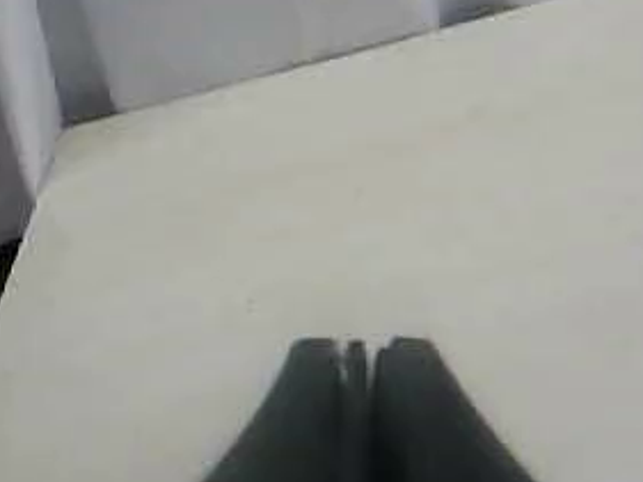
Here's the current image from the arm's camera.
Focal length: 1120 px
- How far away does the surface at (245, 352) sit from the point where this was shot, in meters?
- around 0.48 meters
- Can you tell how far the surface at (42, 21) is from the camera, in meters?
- around 0.70 meters
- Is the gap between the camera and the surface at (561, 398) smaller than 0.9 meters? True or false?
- true
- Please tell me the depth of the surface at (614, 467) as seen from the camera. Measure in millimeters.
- around 370 millimeters
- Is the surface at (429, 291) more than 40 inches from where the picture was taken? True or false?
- false
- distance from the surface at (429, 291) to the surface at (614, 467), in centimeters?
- around 13 centimeters
